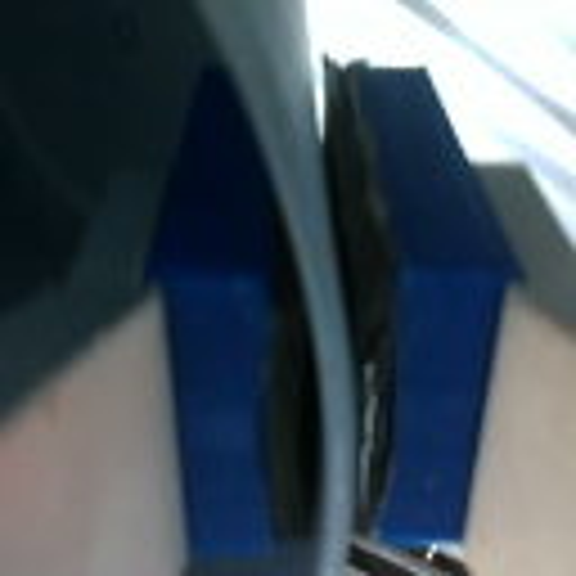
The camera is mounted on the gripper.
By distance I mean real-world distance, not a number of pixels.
distance from point [461, 69] to point [492, 119] is roughly 2.3cm
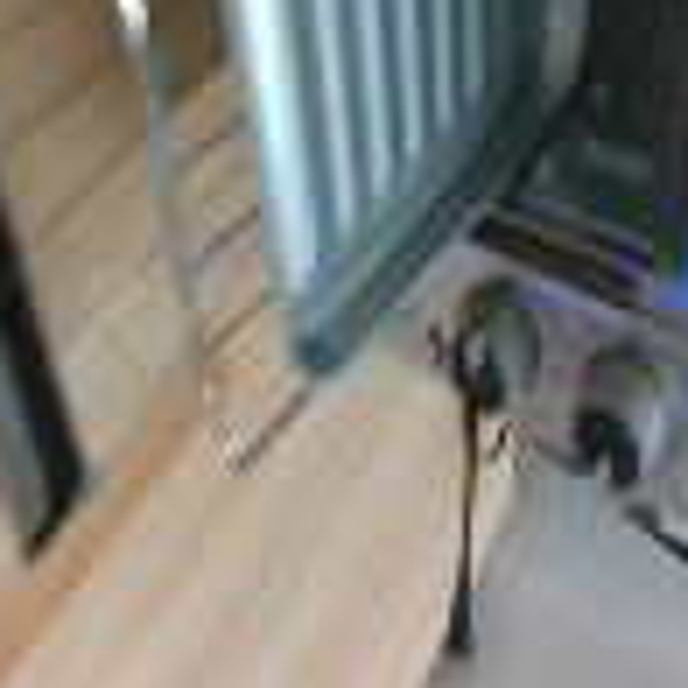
distance from point [179, 649] to point [537, 150] is roughly 25.4cm
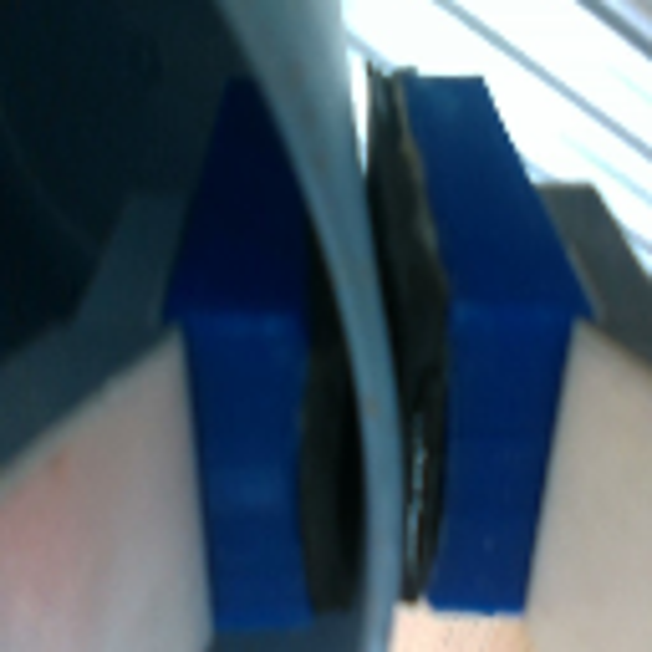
distance from point [557, 99] to point [623, 201] is roughly 5.7cm
